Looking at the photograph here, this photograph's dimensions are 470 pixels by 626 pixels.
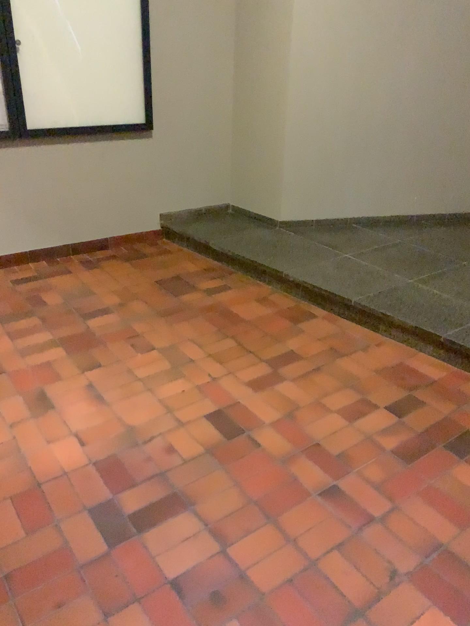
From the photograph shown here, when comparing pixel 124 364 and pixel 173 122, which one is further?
pixel 173 122

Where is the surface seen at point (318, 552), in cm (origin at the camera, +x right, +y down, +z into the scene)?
(27, 79, 166)

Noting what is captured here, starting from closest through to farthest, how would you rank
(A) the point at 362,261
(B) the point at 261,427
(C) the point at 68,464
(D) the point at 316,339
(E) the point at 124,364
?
(C) the point at 68,464 < (B) the point at 261,427 < (E) the point at 124,364 < (D) the point at 316,339 < (A) the point at 362,261

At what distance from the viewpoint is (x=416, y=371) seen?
2.64 meters

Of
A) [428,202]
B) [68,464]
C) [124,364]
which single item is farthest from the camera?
[428,202]

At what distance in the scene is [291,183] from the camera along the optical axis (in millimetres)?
4082

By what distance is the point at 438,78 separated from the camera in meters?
3.98

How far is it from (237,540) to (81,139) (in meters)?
2.97

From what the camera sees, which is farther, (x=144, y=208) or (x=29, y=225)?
(x=144, y=208)

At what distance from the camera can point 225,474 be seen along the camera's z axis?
197 centimetres

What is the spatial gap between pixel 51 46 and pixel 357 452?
3072mm

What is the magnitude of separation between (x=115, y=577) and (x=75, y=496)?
0.37m

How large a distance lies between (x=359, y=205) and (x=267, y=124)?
1.02 metres

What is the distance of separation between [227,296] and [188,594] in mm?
2073

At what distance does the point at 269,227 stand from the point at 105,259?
1306 mm

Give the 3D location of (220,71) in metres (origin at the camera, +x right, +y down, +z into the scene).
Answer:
(-0.11, -1.86, 4.11)

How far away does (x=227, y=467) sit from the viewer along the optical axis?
2.01 m

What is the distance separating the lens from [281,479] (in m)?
1.95

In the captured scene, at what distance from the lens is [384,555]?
65.6 inches

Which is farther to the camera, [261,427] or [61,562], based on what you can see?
[261,427]

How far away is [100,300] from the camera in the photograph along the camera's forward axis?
3273mm

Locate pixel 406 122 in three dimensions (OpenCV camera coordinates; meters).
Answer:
(1.35, -1.44, 4.07)

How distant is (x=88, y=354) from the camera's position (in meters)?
2.71
